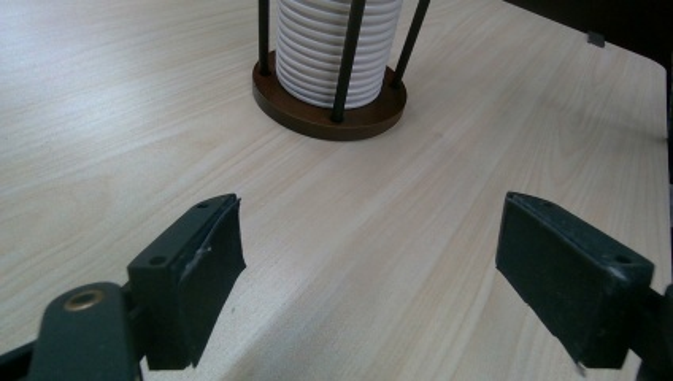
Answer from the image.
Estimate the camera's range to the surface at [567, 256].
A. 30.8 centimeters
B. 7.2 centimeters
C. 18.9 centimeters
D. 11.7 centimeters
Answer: B
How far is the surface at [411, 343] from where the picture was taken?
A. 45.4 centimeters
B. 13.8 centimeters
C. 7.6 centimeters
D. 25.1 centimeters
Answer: B
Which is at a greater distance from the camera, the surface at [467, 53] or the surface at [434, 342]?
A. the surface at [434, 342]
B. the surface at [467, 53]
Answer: B
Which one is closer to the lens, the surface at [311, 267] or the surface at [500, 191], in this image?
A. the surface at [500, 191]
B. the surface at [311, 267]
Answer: B
